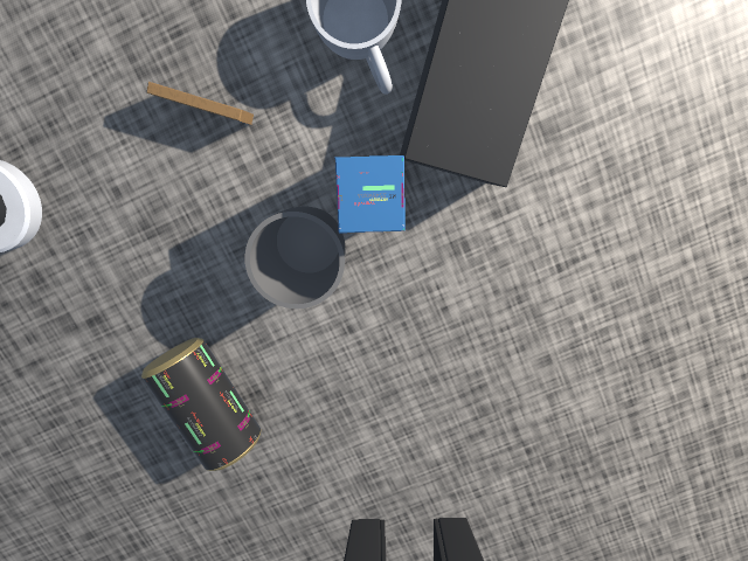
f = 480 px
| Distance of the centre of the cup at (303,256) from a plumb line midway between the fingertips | 0.083 metres |
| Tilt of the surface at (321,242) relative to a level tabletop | 0° |
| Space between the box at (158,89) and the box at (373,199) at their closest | 0.092 metres |
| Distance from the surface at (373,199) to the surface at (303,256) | 0.158 metres |
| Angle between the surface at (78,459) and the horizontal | 0° |
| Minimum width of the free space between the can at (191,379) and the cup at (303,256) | 0.103 metres |
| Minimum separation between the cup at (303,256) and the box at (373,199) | 0.007 metres |
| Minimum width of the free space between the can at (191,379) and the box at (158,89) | 0.214 metres |
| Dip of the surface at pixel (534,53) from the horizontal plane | 0° |
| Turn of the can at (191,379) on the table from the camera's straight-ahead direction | 24° |
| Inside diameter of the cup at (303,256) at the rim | 0.073 metres |
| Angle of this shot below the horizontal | 76° |
